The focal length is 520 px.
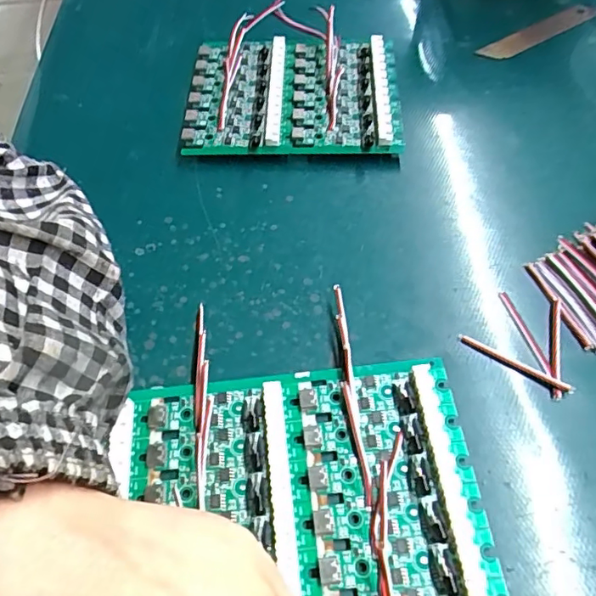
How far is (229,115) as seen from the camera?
1.007 ft

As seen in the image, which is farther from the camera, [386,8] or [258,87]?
[386,8]

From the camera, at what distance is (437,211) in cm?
27.4

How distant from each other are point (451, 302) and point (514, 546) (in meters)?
0.10

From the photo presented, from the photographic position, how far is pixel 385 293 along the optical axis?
251 mm

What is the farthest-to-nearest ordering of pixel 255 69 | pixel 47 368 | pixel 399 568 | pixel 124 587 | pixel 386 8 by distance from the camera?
1. pixel 386 8
2. pixel 255 69
3. pixel 399 568
4. pixel 47 368
5. pixel 124 587

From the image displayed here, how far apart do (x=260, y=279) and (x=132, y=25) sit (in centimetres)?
25.1

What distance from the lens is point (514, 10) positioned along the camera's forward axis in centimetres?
40.8

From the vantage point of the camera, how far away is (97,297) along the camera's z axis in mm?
209

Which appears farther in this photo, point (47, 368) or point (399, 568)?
point (399, 568)

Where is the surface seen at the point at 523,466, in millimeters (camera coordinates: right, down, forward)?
(88, 66, 208)

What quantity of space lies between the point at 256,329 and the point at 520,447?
122 mm

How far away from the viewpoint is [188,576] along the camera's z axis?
0.14 meters

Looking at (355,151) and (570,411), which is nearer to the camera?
(570,411)

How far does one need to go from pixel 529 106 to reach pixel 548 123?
17 millimetres

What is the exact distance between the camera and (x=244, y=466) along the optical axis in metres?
0.21

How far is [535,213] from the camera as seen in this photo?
272 mm

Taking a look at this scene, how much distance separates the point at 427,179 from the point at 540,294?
0.08m

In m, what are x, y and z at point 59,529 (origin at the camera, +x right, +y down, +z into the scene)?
(-0.061, 0.059, 0.134)

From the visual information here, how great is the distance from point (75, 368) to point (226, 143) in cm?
17.1

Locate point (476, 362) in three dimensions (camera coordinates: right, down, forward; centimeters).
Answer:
(7.8, 2.8, 23.1)

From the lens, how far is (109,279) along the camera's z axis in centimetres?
21.1

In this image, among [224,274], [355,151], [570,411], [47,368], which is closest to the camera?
[47,368]
